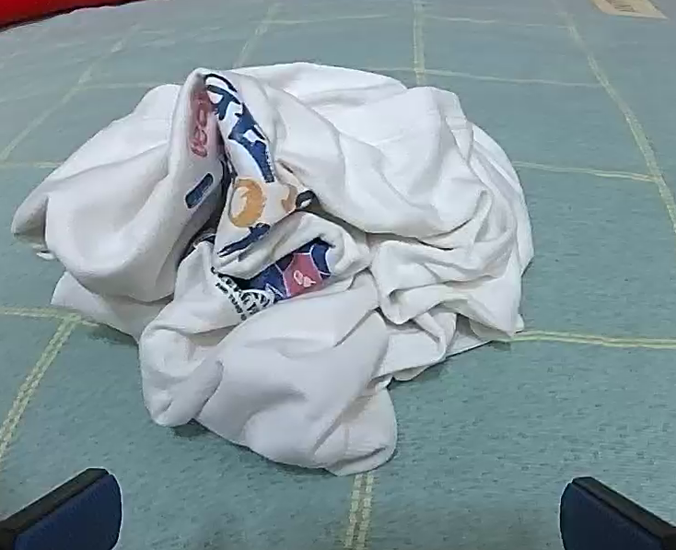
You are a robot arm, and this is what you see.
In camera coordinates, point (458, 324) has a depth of 29.0 cm.
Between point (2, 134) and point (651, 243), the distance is 48.8 cm.
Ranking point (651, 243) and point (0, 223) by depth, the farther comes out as point (0, 223).
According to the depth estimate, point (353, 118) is 29.2 cm from the camera.
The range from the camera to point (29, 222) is 26.2 cm.
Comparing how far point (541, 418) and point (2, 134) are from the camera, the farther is point (2, 134).
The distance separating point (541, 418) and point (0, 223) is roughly 33.8 cm.
